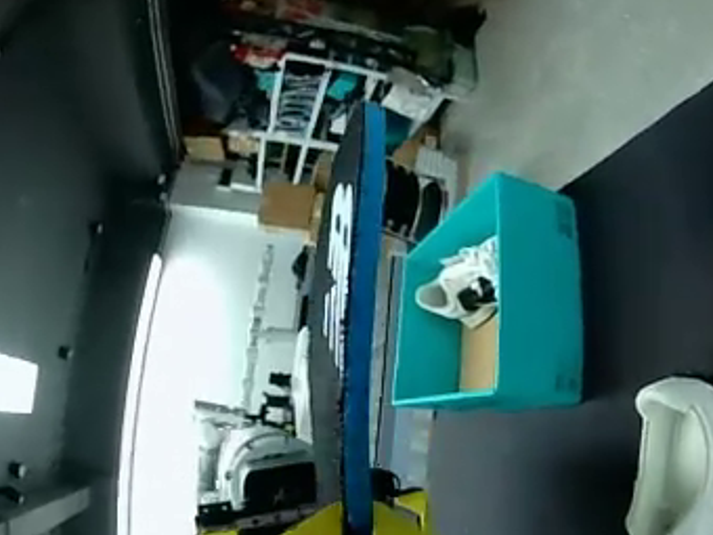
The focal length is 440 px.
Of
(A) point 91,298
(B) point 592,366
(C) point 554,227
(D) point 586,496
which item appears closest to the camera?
(D) point 586,496

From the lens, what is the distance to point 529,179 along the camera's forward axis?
212.8 centimetres

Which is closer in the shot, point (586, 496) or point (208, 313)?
point (586, 496)

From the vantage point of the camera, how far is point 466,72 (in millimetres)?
3009

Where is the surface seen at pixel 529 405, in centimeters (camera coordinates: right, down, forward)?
(24.2, 18.6, 55.8)

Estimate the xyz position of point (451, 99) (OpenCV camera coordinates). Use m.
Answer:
(0.782, -1.432, 3.469)

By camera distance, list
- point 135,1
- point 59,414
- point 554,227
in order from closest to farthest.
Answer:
point 554,227 < point 135,1 < point 59,414

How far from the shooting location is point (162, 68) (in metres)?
3.73

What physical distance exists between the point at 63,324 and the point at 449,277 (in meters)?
4.69

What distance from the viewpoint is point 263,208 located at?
9.325ft

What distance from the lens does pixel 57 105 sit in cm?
311.0

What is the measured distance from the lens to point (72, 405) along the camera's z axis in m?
4.00

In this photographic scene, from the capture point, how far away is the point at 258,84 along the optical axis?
340.7cm

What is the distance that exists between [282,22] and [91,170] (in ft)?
9.05

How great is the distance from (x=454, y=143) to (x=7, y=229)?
142.73 inches

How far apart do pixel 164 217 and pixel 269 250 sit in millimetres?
1544

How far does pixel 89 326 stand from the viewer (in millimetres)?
4326

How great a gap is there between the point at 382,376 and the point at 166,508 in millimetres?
3881

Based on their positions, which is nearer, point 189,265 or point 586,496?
point 586,496

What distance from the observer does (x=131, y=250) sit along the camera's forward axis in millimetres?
4707

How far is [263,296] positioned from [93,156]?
2.52 metres

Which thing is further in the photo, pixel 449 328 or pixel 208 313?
pixel 208 313

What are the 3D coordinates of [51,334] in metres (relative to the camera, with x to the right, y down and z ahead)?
(-3.135, 0.551, 3.711)
